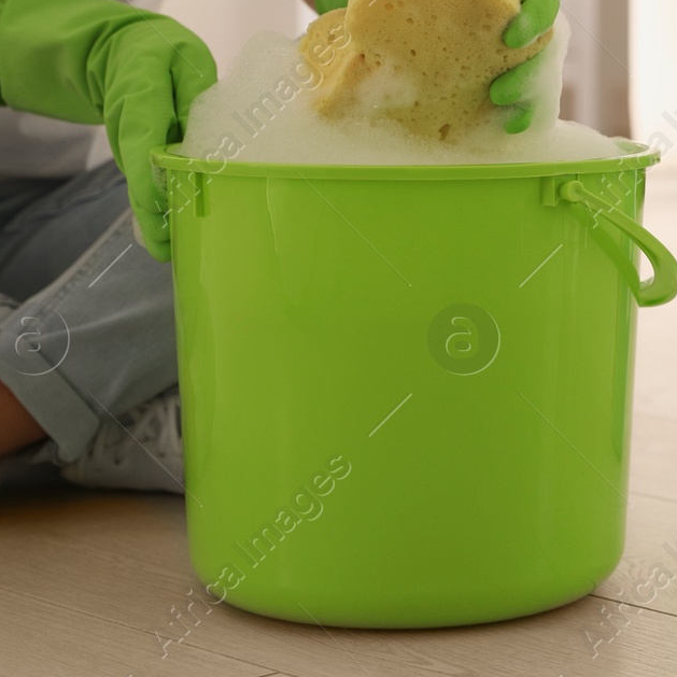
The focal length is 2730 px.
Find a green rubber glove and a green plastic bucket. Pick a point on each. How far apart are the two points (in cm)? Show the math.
Green rubber glove: pixel (94, 75), depth: about 160.0 cm
Green plastic bucket: pixel (408, 380), depth: about 145.8 cm
Offset across the image: about 25.8 cm
Depth offset = 160.0 - 145.8 = 14.2 cm
Straight-line distance = sqrt(offset across the image^2 + depth offset^2) = sqrt(25.8^2 + 14.2^2) = 29.4 cm
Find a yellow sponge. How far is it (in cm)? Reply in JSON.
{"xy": [418, 27], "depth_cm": 146.9}
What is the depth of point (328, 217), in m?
1.451
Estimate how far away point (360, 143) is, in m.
1.474
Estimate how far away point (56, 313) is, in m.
1.723
